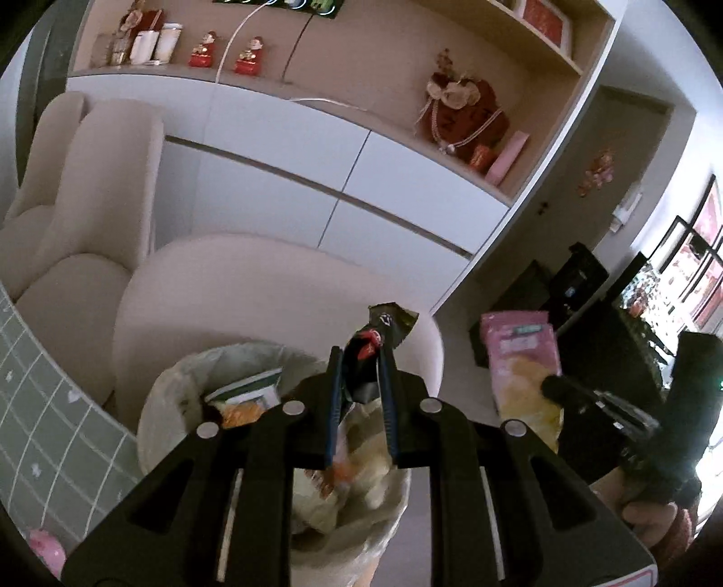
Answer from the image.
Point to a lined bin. (166, 392)
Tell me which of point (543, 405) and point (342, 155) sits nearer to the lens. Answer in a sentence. Checking point (543, 405) against point (342, 155), the one with less depth is point (543, 405).
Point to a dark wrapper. (379, 336)
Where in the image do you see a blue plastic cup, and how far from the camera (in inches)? I can't see the blue plastic cup here.
